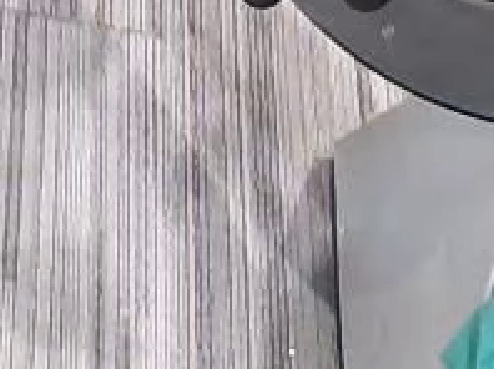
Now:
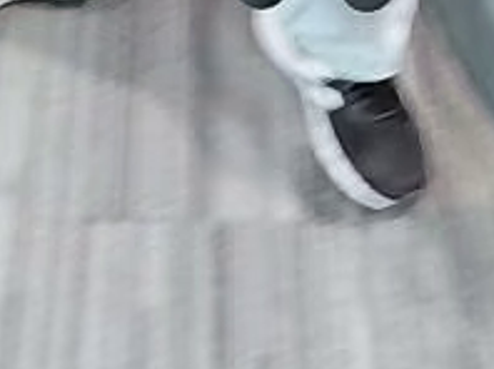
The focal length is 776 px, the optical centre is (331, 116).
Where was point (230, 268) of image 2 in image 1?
out of view
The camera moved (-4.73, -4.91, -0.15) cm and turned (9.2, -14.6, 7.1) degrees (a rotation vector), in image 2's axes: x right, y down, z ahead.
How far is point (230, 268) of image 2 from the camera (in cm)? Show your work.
Same point in image 1: out of view, so can't triangulate
Depth by eye ≈ 60.3 cm
